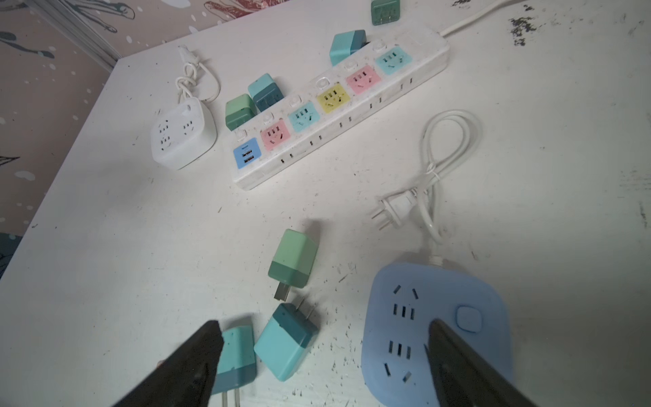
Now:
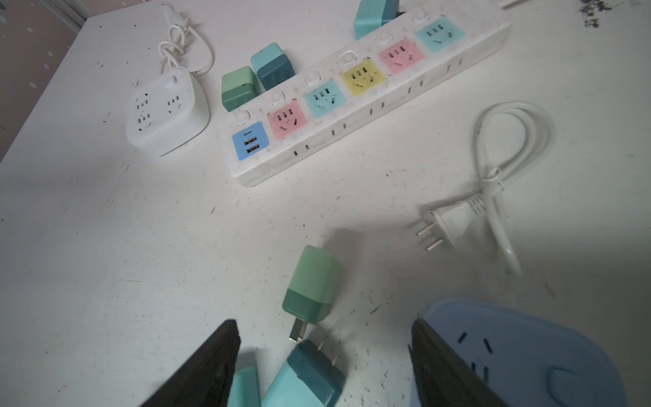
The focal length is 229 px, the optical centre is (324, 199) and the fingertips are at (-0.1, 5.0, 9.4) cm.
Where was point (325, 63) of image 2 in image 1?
[305, 88]
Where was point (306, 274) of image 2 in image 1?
[285, 249]
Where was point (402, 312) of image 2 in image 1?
[362, 279]
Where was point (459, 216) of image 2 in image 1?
[404, 202]
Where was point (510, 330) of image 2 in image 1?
[431, 281]
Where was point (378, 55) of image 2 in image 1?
[345, 79]
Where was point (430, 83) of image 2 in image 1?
[388, 99]
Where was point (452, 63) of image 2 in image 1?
[404, 82]
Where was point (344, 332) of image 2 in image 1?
[318, 297]
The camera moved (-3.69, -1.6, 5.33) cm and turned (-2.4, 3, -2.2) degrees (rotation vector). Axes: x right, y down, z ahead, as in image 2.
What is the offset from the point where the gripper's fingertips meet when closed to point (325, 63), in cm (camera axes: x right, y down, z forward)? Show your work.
Match in image 1: (305, 88)
Lens distortion: small
Without the rotation = (305, 88) rotated by (2.4, -3, 2.2) degrees = (297, 74)
Shift in x = 297 - 325 = -28 px
Pixels from centre = 297 - 324 = -27 px
Depth = (focal length * move right - pixels from centre * move ahead) / shift = (229 * (-3.69) - (-27) * 5.33) / (-28) = (-845.01 - (-143.91)) / (-28) = -701.1 / (-28) = 25.0 cm
Right of the camera ≈ 0.1 cm
Down from the camera ≈ -14.0 cm
From the fingertips = (right, down, depth) - fingertips = (0.1, -14.0, 25.0) - (-0.1, 5.0, 9.4) = (0.2, -19.0, 15.6) cm
Between the fingers? no
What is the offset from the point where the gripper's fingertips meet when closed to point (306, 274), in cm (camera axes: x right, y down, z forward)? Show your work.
Match in image 1: (285, 249)
Lens distortion: small
Without the rotation = (285, 249) rotated by (2.4, -3, 2.2) degrees = (271, 238)
Shift in y = 238 - 274 = -36 px
Pixels from centre = 238 - 199 = 39 px
Depth = (focal length * move down - pixels from centre * move ahead) / shift = (229 * (-1.6) - 39 * 5.33) / (-36) = (-366.4 - 207.87) / (-36) = -574.27 / (-36) = 16.0 cm
Right of the camera ≈ -1.3 cm
Down from the camera ≈ 4.9 cm
From the fingertips = (right, down, depth) - fingertips = (-1.3, 4.9, 16.0) - (-0.1, 5.0, 9.4) = (-1.2, -0.1, 6.6) cm
Between the fingers? no
